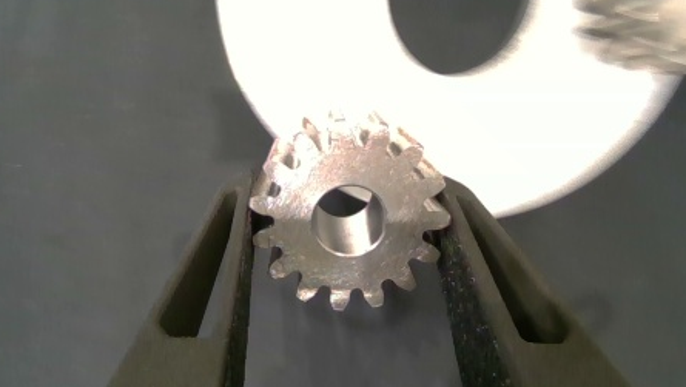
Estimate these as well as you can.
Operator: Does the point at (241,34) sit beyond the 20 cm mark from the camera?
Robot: No
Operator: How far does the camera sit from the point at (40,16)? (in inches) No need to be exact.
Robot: 6 in
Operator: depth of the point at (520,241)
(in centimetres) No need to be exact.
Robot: 18 cm
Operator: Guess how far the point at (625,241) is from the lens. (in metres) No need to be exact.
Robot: 0.18 m
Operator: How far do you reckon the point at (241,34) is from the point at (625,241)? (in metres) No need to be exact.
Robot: 0.15 m
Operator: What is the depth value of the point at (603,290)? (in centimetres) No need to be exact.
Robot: 19 cm
